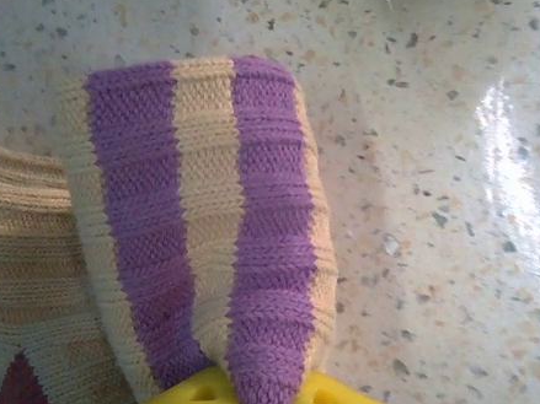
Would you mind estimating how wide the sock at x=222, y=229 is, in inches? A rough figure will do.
approximately 2 in
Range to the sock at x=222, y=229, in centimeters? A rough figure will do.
approximately 9 cm
